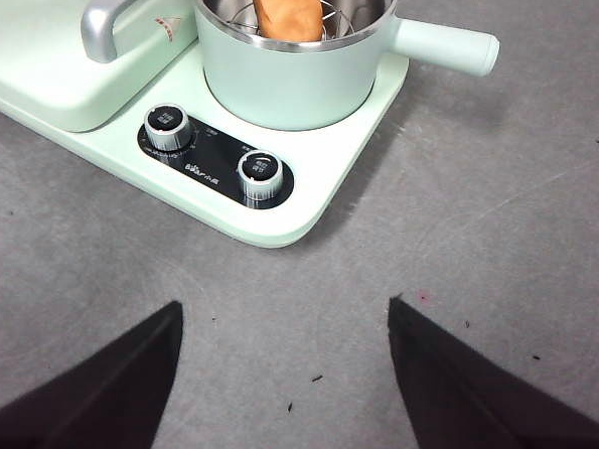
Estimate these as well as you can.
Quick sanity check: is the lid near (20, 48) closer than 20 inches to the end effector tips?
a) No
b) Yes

b

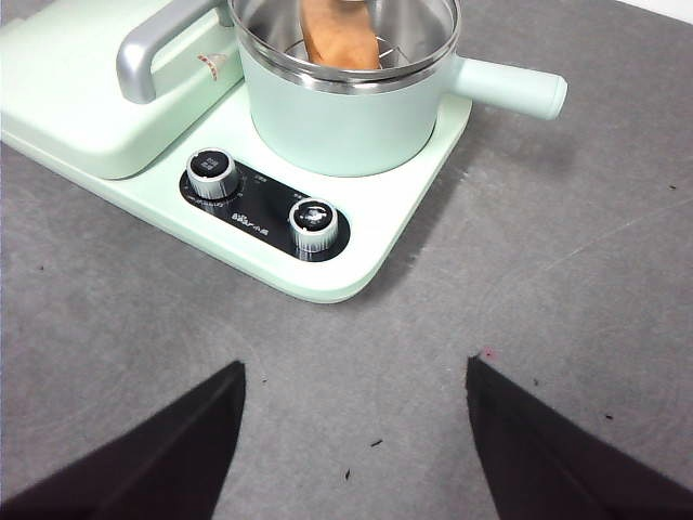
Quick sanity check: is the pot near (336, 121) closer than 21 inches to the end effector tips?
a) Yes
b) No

a

